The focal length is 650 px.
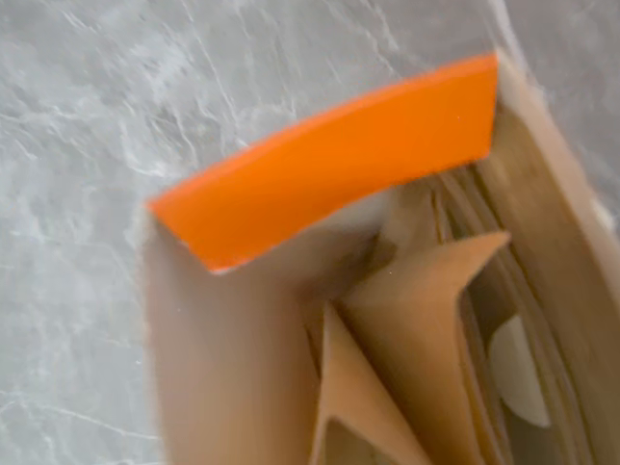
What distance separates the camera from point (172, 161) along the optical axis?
235 mm

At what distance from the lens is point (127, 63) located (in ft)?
0.826

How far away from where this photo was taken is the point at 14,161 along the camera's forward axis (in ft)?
0.857

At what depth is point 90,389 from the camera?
227mm

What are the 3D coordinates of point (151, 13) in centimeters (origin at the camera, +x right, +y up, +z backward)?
(-6.2, 8.1, -25.3)

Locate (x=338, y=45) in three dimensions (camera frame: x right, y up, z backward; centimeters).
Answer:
(1.0, 6.1, -22.2)

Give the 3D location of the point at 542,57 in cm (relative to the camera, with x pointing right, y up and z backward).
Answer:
(7.2, 5.1, -19.7)

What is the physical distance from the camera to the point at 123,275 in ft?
0.763

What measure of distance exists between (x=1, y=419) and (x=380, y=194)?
193 millimetres

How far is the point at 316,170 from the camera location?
3.65 inches

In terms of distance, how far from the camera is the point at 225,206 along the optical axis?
3.67 inches

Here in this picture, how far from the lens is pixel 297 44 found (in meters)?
0.228

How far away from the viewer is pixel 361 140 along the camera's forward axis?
9.1cm

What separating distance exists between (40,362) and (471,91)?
201 millimetres

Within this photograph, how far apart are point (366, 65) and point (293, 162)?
13.4cm
